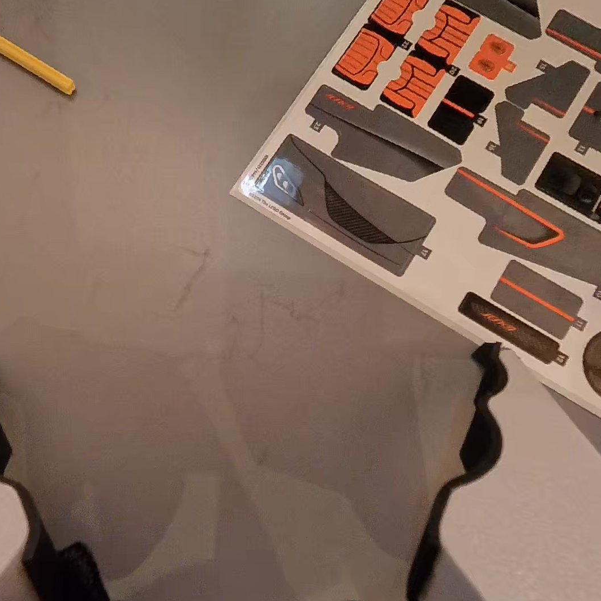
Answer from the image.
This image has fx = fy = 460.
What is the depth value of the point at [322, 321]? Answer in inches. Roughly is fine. about 6 in
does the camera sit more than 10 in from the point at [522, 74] no
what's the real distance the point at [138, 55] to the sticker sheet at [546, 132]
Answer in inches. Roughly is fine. about 6 in
